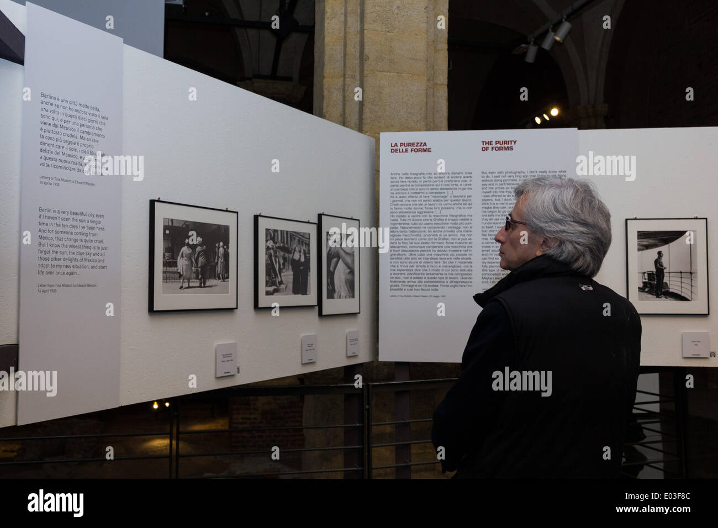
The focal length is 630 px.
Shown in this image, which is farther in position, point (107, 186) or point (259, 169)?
point (259, 169)

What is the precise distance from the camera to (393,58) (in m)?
6.19

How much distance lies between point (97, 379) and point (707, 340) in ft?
14.8

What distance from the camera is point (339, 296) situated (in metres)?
5.23

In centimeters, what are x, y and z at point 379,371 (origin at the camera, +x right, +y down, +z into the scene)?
(19, 102, 597)

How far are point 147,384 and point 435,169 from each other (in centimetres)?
290

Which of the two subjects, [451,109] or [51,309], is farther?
[451,109]

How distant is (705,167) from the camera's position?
517 centimetres

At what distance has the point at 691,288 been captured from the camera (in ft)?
16.8

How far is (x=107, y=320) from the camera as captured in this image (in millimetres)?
3453

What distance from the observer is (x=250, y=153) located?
4453 mm

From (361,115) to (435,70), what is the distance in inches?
37.6

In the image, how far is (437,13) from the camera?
20.9 feet

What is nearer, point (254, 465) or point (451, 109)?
point (254, 465)

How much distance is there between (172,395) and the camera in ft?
12.6

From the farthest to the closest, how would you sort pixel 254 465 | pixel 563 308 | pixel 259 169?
pixel 254 465
pixel 259 169
pixel 563 308

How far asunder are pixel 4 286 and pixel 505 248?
230cm

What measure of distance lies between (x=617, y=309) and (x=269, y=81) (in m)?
12.0

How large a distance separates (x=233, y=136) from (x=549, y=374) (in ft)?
9.72

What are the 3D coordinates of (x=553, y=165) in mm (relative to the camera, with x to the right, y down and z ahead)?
(1596, -804, 5191)

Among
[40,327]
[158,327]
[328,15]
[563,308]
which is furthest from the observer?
[328,15]

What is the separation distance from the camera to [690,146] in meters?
5.19

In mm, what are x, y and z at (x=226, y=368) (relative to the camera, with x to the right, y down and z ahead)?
(-879, 689, 4191)
